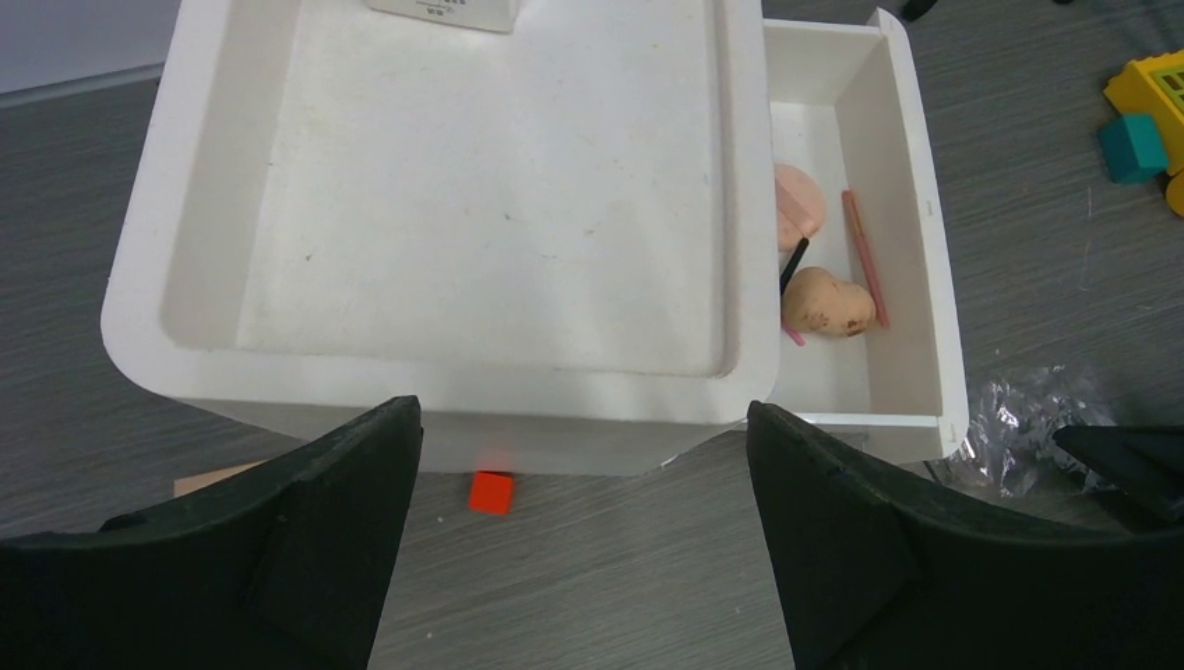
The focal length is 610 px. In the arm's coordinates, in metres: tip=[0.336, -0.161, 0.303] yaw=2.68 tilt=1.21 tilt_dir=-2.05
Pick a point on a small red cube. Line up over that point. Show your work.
Small red cube: pixel (490, 492)
Going straight down, the gripper lands at: (579, 431)
Error right in the image: about -0.053 m
Error up in the image: about 0.003 m
Image right, in the arm's axes = (cos(yaw), sin(yaw)) = (cos(2.68), sin(2.68)) = (-0.895, 0.445)
Image up, in the arm's axes = (-sin(yaw), cos(yaw)) = (-0.445, -0.895)
Move = error right * image right + error up * image up = -0.053 * (-0.895, 0.445) + 0.003 * (-0.445, -0.895) = (0.046, -0.026) m
New position = tip + move = (0.336, -0.161) + (0.046, -0.026) = (0.382, -0.187) m
Distance to move = sqrt(0.046^2 + (-0.026)^2) = 0.053 m
Already lined up (within 0.02 m)? 0.053 >= 0.02, so no
